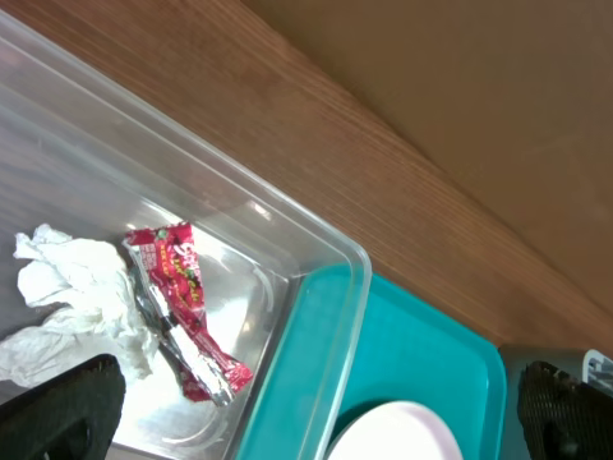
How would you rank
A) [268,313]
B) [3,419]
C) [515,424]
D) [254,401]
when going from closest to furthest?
[3,419] → [254,401] → [268,313] → [515,424]

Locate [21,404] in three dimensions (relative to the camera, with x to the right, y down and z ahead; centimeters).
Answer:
(-4.7, 2.9, 7.0)

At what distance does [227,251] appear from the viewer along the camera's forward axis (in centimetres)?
34.7

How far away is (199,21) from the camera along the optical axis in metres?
0.392

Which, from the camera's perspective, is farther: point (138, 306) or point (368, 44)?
point (368, 44)

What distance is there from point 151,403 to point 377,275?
0.232 metres

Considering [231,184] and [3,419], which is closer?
[3,419]

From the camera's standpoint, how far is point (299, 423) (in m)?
0.270

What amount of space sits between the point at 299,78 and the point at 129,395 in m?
0.334

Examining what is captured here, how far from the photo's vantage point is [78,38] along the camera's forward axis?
1.097 ft

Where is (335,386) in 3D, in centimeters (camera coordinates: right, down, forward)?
(1.8, 9.9, 26.1)

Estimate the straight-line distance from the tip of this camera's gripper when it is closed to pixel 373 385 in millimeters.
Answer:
332

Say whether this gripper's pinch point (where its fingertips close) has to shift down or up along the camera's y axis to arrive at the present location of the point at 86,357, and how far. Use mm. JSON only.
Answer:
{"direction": "down", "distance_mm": 48}

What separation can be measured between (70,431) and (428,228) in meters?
0.461

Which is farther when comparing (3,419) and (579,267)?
(579,267)

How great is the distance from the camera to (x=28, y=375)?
0.839 feet

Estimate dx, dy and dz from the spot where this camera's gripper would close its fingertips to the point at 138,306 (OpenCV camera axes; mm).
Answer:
(-118, 18, 194)

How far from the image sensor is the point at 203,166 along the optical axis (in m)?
0.267

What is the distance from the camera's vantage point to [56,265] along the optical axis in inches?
10.73

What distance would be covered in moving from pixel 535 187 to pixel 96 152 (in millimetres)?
471

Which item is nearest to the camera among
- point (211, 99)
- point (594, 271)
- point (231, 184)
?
point (231, 184)

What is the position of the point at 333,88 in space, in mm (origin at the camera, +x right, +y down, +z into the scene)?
(31, -158, 462)

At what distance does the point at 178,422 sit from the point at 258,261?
0.445 ft

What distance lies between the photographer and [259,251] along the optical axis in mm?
351

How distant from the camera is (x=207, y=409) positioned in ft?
1.022

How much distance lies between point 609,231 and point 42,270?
23.86 inches

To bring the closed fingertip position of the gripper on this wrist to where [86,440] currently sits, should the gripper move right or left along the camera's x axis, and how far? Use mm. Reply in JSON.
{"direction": "left", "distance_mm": 47}
